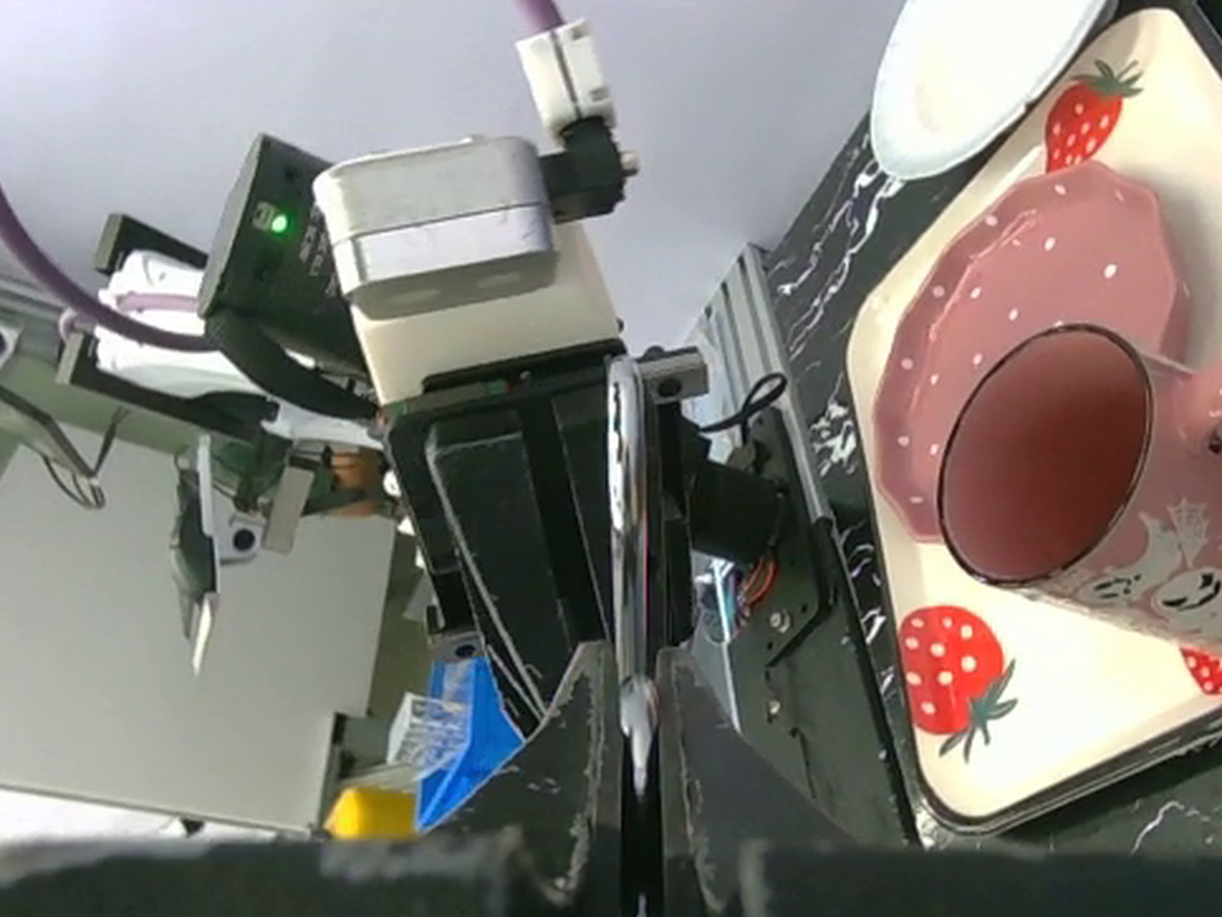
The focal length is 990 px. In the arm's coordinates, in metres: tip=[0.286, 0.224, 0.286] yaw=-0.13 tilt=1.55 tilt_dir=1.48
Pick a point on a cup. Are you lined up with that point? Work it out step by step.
Cup: pixel (1139, 491)
Going straight down, the gripper lands: right of the image
Offset right in the image ≈ -0.004 m
Offset up in the image ≈ 0.098 m
Image right, in the arm's axes = (cos(yaw), sin(yaw)) = (cos(-0.13), sin(-0.13)) = (0.992, -0.130)
Image up, in the arm's axes = (-sin(yaw), cos(yaw)) = (0.130, 0.992)
Move = offset right * image right + offset up * image up = -0.004 * (0.992, -0.130) + 0.098 * (0.130, 0.992) = (0.009, 0.098) m
New position = tip + move = (0.286, 0.224) + (0.009, 0.098) = (0.295, 0.322) m
Distance to move = sqrt(0.009^2 + 0.098^2) = 0.098 m
Lined up (within 0.02 m)? 0.098 >= 0.02, so no
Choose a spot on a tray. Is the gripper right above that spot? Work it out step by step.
Tray: pixel (1094, 703)
Going straight down, the gripper lands: right of the image
Offset right in the image ≈ -0.118 m
Offset up in the image ≈ 0.115 m
Image right, in the arm's axes = (cos(yaw), sin(yaw)) = (cos(-0.13), sin(-0.13)) = (0.992, -0.130)
Image up, in the arm's axes = (-sin(yaw), cos(yaw)) = (0.130, 0.992)
Move = offset right * image right + offset up * image up = -0.118 * (0.992, -0.130) + 0.115 * (0.130, 0.992) = (-0.102, 0.129) m
New position = tip + move = (0.286, 0.224) + (-0.102, 0.129) = (0.184, 0.353) m
Distance to move = sqrt((-0.102)^2 + 0.129^2) = 0.164 m
Lined up (within 0.02 m)? 0.164 >= 0.02, so no
